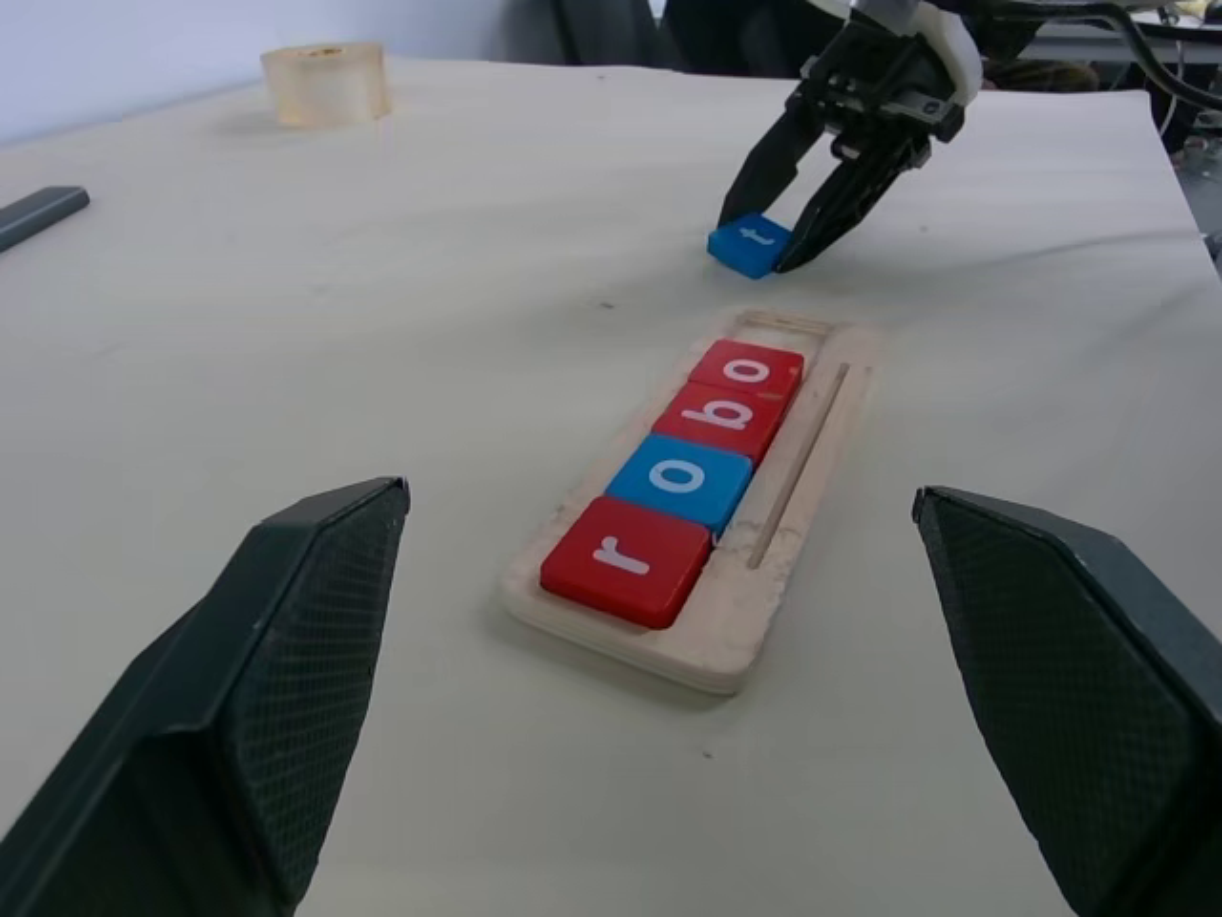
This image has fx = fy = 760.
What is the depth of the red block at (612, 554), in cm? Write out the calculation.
True size ~ 3.4 cm
Endpoints: (565, 536), (692, 584)
Size in the image = sqrt((692 - 565)**2 + (584 - 536)**2) = 136 px
Distance = focal length * true size / size in the image = 760 * 3.4 / 136 = 19.0 cm
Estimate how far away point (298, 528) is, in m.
0.075
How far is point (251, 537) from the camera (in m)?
0.074
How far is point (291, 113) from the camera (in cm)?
60.9
